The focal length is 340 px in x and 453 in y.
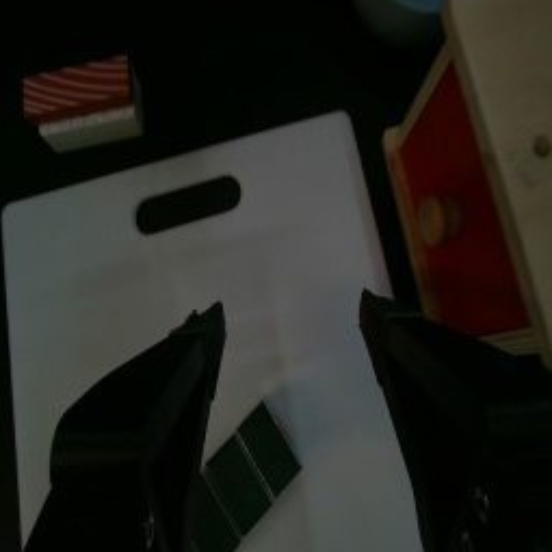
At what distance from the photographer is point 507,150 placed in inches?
6.09

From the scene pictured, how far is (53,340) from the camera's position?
0.23 m

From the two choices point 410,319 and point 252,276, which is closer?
point 410,319

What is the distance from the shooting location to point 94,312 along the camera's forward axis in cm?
23.3

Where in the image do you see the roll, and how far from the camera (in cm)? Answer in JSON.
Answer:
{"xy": [243, 468], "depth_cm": 18.5}

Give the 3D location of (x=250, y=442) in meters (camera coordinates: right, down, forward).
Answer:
(-0.014, 0.069, 0.188)

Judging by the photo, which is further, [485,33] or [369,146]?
[369,146]

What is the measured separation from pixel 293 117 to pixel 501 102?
14.6 cm

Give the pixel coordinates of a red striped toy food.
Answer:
(81,104)

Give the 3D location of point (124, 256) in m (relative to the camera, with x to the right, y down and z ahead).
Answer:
(-0.108, -0.010, 0.240)

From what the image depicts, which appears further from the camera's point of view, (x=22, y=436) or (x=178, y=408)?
(x=22, y=436)

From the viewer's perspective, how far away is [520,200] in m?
0.15

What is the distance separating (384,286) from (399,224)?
3.9 cm

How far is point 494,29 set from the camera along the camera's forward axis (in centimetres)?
16.6

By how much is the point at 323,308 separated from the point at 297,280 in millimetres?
24

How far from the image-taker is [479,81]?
0.16 meters

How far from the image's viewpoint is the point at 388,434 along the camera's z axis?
0.23 metres

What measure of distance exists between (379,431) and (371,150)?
156 millimetres

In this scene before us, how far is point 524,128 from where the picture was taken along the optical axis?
0.16 metres
